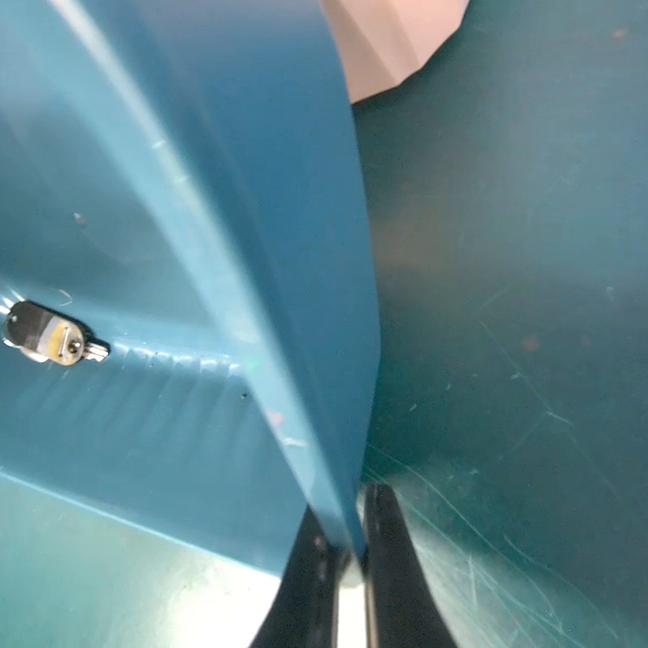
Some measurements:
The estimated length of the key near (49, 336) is 5.1 cm.
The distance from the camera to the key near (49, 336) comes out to 17.4 cm.
